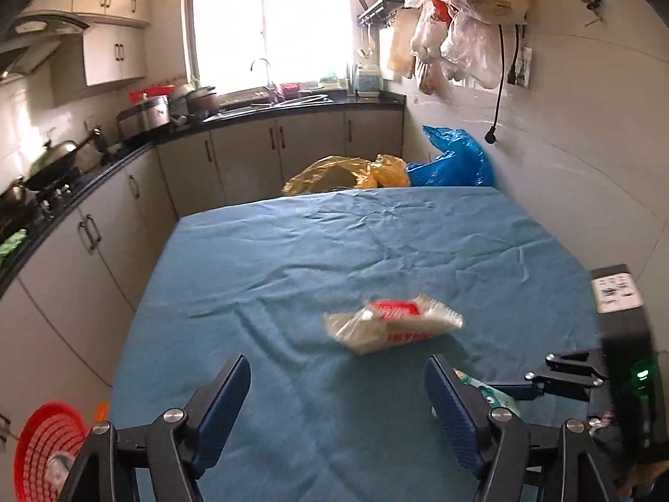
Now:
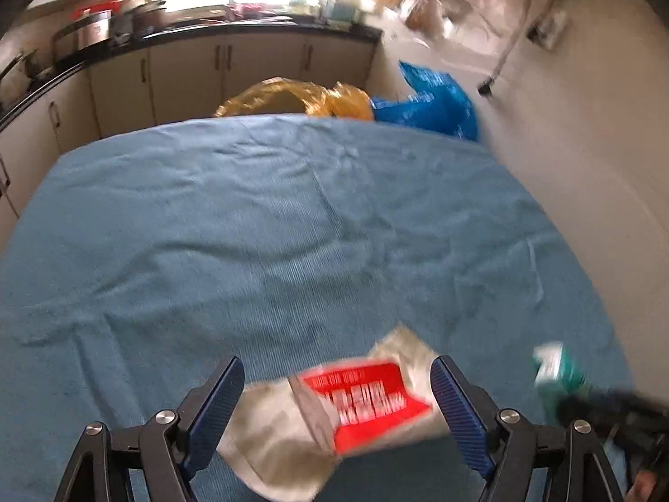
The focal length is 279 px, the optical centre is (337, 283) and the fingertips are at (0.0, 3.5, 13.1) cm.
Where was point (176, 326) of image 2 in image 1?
[302, 299]
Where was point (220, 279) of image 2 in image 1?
[324, 279]
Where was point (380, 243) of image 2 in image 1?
[409, 258]
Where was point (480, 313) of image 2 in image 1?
[474, 288]
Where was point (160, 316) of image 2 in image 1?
[292, 295]
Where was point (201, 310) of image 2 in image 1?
[315, 292]
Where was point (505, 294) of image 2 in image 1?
[495, 278]
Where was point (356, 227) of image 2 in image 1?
[395, 251]
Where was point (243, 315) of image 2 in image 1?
[338, 292]
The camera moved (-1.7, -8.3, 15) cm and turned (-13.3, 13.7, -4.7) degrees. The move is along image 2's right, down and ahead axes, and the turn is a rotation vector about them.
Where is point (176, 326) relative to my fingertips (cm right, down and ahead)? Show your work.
Same point in image 1: (302, 299)
Lens distortion: noticeable, but triangulation still works here
Without the rotation = (302, 299) rotated by (13.3, -13.7, 4.7) degrees = (231, 226)
Shift in y = 226 - 326 = -100 px
Pixels from centre = 226 - 283 = -57 px
Depth = (focal length × move down - pixels from centre × move ahead) / shift = (279 × (-8.3) - (-57) × 15) / (-100) = (-2315.7 - (-855)) / (-100) = -1460.7 / (-100) = 14.6 cm
Right of the camera ≈ -9.7 cm
Down from the camera ≈ 2.6 cm
Offset = (right, down, depth) - fingertips = (-9.7, 2.6, 14.6) - (0.0, 3.5, 13.1) = (-9.7, -0.9, 1.5) cm
Between the fingers? no
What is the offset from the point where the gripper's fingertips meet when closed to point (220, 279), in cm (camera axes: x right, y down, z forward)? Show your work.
Same point in image 1: (324, 279)
Lens distortion: small
Without the rotation = (324, 279) rotated by (13.3, -13.7, 4.7) degrees = (256, 207)
Shift in y = 207 - 279 = -72 px
Pixels from centre = 207 - 283 = -76 px
Depth = (focal length × move down - pixels from centre × move ahead) / shift = (279 × (-8.3) - (-76) × 15) / (-72) = (-2315.7 - (-1140)) / (-72) = -1175.7 / (-72) = 16.3 cm
Right of the camera ≈ -7.4 cm
Down from the camera ≈ -0.3 cm
Offset = (right, down, depth) - fingertips = (-7.4, -0.3, 16.3) - (0.0, 3.5, 13.1) = (-7.4, -3.8, 3.2) cm
Between the fingers? no
